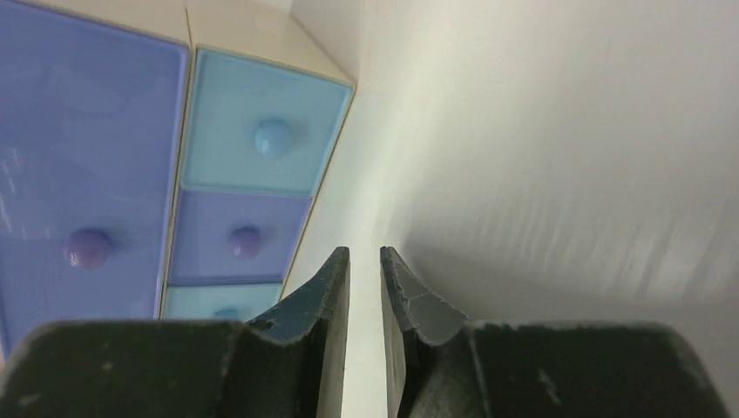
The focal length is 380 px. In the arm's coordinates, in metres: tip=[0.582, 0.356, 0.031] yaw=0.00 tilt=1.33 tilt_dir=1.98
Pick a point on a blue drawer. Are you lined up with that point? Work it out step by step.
Blue drawer: at (93, 78)
Going straight down, the gripper lands at: (395, 254)
Offset right in the picture ≈ -0.048 m
Offset up in the picture ≈ 0.069 m
Picture right, in the arm's axes = (cos(yaw), sin(yaw)) = (cos(0.00), sin(0.00)) = (1.000, 0.000)
Picture up, in the arm's axes = (-sin(yaw), cos(yaw)) = (0.000, 1.000)
Move = offset right × picture right + offset up × picture up = -0.048 × (1.000, 0.000) + 0.069 × (0.000, 1.000) = (-0.048, 0.069) m
New position = tip + move = (0.582, 0.356) + (-0.048, 0.069) = (0.534, 0.425) m
Distance to move = √((-0.048)² + 0.069²) = 0.084 m
Lined up (within 0.02 m)? 0.084 ≥ 0.02, so no
